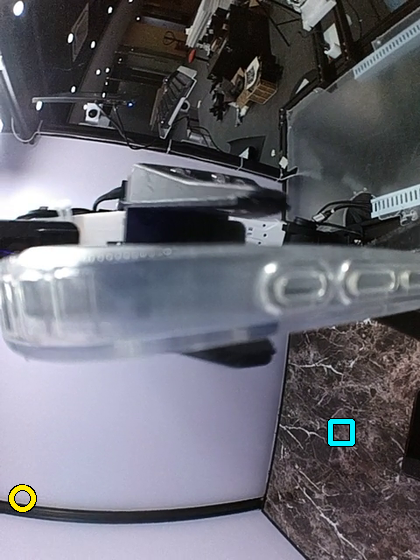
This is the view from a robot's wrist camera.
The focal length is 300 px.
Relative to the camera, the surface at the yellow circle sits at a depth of 56.3 centimeters.
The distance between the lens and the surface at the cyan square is 52.2 centimeters.
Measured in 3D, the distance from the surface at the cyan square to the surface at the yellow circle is 83.1 centimeters.
